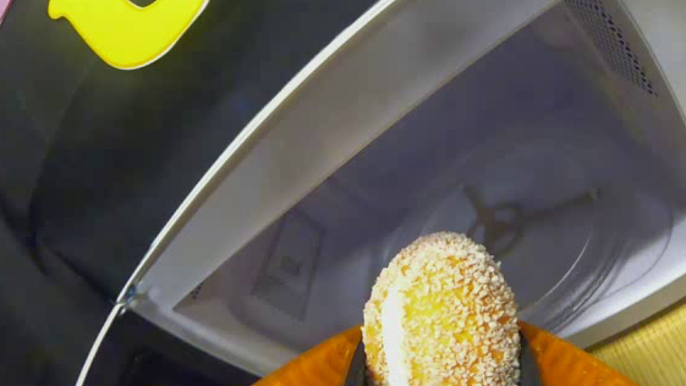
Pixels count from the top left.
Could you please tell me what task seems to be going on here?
Moving a bun into or out of a microwave
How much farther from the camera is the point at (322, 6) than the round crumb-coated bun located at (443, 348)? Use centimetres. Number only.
37.9
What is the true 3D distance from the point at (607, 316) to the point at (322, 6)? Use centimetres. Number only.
51.7
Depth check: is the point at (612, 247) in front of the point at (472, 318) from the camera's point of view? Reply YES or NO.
NO.
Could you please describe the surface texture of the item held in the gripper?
It is covered in small, rough, pale crumbs over a yellowish surface.
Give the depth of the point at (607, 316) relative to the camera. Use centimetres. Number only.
17.1
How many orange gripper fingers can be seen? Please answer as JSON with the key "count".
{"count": 2}
